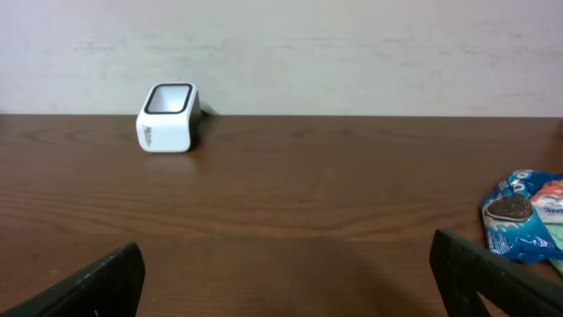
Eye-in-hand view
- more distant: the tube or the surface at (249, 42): Not visible.
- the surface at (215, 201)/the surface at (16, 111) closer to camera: The surface at (215, 201).
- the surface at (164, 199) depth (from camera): 38.5 cm.
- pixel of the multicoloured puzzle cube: No multicoloured puzzle cube in view.
